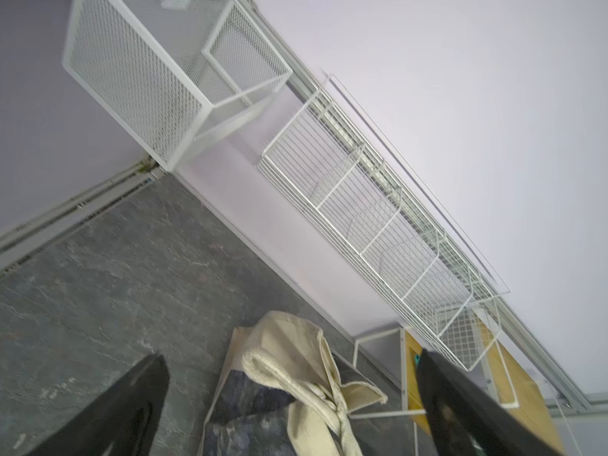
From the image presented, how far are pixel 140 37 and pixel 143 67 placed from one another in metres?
0.021

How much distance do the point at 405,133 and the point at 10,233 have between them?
703 millimetres

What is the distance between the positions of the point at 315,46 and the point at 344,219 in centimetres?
32.5

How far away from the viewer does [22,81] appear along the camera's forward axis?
9.50 inches

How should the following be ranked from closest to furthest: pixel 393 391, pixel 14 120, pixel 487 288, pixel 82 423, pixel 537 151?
pixel 82 423 → pixel 14 120 → pixel 537 151 → pixel 487 288 → pixel 393 391

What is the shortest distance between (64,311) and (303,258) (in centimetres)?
50.2

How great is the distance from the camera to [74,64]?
23.9cm

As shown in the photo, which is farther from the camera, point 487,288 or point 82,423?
point 487,288

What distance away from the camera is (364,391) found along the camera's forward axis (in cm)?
34.9

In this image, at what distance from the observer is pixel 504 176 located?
49.1 centimetres

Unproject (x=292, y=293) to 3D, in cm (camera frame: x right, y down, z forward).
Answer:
(-3.5, 17.1, 72.5)

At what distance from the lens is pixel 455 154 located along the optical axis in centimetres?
48.9

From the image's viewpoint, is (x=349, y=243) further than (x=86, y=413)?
Yes

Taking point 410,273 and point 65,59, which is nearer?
point 65,59

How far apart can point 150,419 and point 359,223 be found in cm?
54.6

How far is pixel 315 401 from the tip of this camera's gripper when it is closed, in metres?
0.244

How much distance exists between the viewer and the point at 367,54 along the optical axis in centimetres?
43.6

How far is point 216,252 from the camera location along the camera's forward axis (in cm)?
61.3

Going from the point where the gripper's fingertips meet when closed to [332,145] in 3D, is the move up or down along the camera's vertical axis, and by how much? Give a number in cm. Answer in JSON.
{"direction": "up", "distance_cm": 20.5}

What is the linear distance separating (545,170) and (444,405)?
55.6 cm

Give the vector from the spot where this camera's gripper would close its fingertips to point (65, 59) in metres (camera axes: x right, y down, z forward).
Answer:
(-0.230, -0.206, 0.142)

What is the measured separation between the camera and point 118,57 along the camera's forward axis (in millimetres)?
227

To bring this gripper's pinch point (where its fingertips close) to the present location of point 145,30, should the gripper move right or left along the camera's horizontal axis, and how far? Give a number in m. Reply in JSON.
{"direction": "left", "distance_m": 0.133}

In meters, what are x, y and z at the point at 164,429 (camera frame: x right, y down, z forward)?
(-0.220, 0.295, 0.393)

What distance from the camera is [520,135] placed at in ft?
1.480

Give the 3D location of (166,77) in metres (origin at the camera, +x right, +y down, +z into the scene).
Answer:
(-0.129, -0.131, 0.230)

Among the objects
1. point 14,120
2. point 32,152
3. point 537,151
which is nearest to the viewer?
point 14,120
